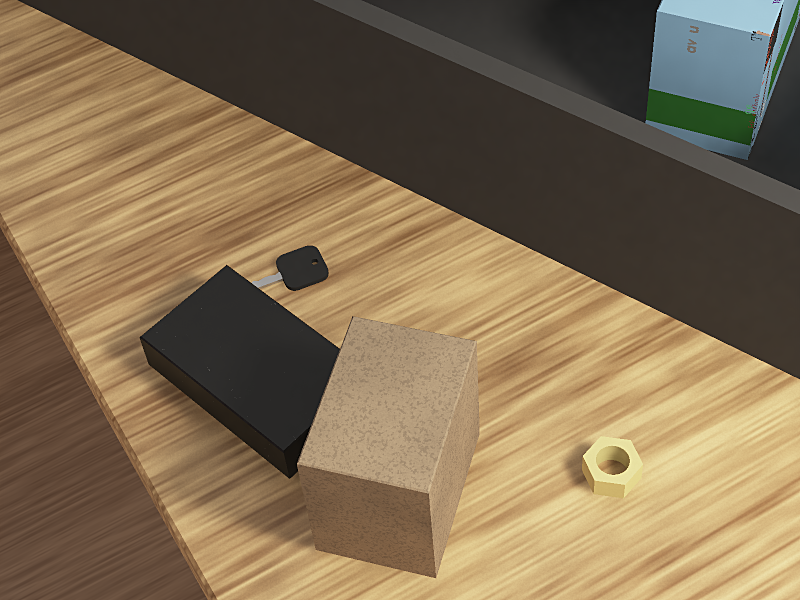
Q1. What distance separates the nut from the camera? [centimetres]
A1. 75.8 cm, roughly.

Q2. gripper aperture needed for the nut? [centimetres]
A2. Around 2.9 cm across.

Q3. Which has more distance from the camera: the box near [391, 446] or the key?
A3. the key

